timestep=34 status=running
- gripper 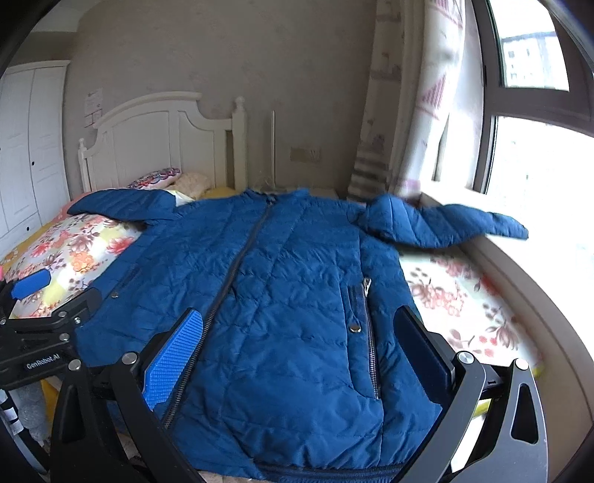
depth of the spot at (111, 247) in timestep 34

40.3 centimetres

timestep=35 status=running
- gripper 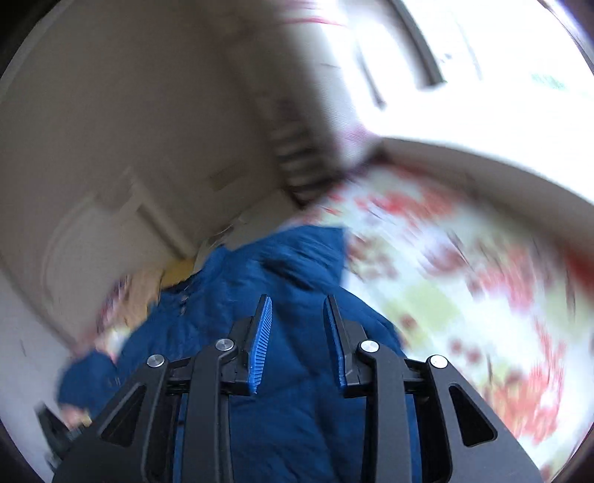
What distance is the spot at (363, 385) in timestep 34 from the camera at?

18.6 centimetres

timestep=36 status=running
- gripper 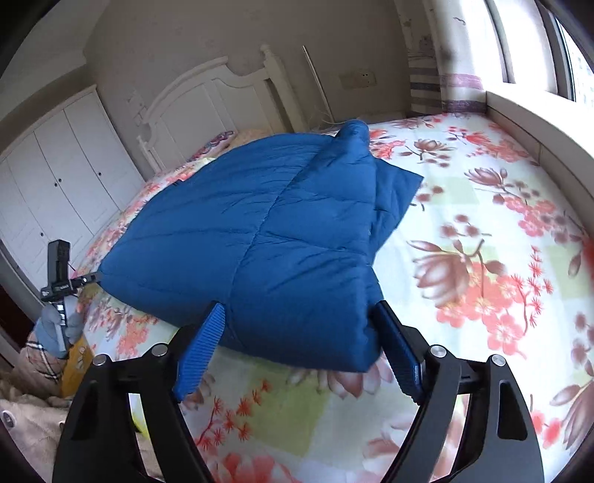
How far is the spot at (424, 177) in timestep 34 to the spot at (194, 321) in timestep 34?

73.4 centimetres

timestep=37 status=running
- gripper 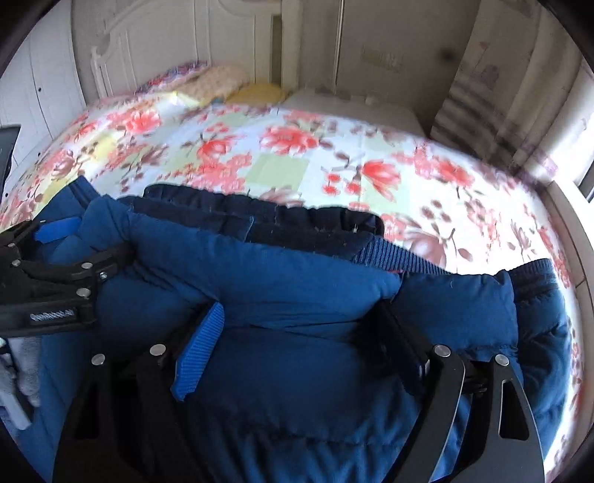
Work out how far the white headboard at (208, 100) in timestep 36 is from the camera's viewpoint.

117.0 centimetres

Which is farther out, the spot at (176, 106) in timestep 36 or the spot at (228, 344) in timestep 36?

The spot at (176, 106) in timestep 36

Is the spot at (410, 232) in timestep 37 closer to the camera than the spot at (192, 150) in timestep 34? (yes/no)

Yes

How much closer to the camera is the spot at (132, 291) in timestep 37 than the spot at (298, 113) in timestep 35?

55.8 centimetres

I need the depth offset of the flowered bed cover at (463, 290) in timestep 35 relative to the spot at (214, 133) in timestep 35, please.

-74.8 centimetres

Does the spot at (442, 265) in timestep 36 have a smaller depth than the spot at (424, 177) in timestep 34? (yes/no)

Yes

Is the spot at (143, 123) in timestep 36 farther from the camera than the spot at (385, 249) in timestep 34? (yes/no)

Yes

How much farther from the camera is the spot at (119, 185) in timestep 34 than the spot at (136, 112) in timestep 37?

99.6 centimetres

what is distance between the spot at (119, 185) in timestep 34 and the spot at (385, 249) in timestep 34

182.6 centimetres

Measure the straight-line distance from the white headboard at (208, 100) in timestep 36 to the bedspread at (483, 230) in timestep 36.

155.9 centimetres

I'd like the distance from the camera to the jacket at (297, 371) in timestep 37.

9.4 centimetres

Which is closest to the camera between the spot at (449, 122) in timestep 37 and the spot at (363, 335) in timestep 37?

The spot at (363, 335) in timestep 37

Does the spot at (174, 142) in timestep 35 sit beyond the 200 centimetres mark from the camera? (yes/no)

No

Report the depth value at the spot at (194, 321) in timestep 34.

9.8 centimetres

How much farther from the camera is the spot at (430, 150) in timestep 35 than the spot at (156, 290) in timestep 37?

17.0 centimetres

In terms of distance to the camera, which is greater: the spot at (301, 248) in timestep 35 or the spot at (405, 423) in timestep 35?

The spot at (301, 248) in timestep 35

